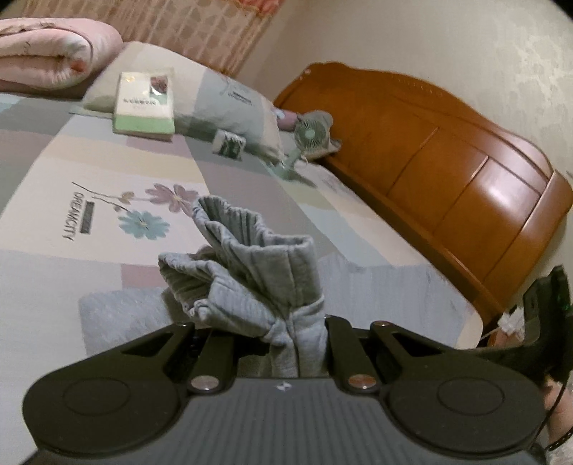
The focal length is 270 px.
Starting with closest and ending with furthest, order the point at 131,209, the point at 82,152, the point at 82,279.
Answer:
the point at 82,279 → the point at 131,209 → the point at 82,152

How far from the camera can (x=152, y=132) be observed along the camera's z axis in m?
0.57

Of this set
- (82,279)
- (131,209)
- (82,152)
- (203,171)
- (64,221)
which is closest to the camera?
(82,279)

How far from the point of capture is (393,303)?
443 mm

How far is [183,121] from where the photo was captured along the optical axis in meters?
0.67

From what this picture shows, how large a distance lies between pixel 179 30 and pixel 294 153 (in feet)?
6.25

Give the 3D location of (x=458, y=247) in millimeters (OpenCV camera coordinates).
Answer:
(589, 18, 766)

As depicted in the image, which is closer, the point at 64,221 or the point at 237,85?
the point at 64,221

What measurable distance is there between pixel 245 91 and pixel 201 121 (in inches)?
9.19

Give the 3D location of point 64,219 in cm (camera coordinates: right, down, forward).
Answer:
(-26.9, -2.7, 24.5)

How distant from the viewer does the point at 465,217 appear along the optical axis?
761 millimetres

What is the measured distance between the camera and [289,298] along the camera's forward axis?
90 mm

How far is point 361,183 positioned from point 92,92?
104.3 cm

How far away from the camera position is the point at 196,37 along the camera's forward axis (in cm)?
167.9

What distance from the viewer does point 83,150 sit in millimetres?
380

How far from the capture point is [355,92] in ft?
4.03

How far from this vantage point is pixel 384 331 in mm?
84

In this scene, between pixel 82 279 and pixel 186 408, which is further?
pixel 82 279

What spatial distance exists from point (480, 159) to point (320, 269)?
820 millimetres

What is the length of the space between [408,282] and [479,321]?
37.6cm

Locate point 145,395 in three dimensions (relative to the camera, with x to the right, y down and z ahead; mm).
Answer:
(-32, 36, 49)

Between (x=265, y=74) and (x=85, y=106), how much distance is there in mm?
2033

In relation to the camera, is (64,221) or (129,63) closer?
(64,221)
